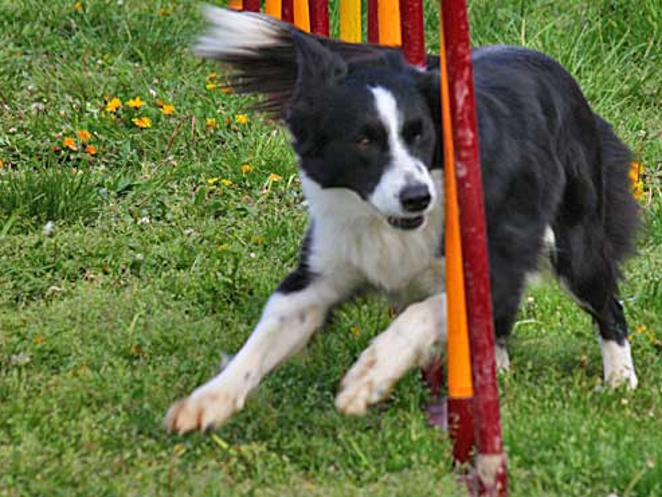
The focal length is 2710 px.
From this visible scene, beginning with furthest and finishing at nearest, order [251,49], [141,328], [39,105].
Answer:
[39,105]
[141,328]
[251,49]

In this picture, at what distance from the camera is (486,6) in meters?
14.2

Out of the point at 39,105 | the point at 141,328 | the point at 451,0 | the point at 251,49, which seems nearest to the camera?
the point at 451,0

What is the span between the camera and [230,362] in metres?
6.92

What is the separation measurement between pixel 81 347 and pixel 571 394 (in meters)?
1.64

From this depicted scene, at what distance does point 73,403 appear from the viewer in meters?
7.38

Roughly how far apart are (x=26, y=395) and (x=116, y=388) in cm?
25

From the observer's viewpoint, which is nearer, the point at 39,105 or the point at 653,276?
the point at 653,276

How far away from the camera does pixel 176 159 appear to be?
38.5 ft

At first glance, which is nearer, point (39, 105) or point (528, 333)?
point (528, 333)

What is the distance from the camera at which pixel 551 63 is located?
822 centimetres

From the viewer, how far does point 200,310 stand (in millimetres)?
9033

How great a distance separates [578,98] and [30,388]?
1.92 metres

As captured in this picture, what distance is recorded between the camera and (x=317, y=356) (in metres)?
8.04

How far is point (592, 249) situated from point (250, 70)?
1.52m

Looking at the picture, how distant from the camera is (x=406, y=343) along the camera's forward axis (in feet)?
20.5

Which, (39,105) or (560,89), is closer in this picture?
(560,89)

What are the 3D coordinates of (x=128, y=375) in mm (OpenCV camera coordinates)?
(-582, 364, 7779)

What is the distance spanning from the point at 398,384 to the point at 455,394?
1.33 m

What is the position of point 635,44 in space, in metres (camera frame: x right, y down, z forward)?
(1.54, -1.02, 13.64)

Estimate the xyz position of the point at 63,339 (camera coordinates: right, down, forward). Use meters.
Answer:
(-0.83, 0.28, 8.38)

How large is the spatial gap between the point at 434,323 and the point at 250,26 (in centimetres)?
120

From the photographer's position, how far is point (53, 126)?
11.9 metres
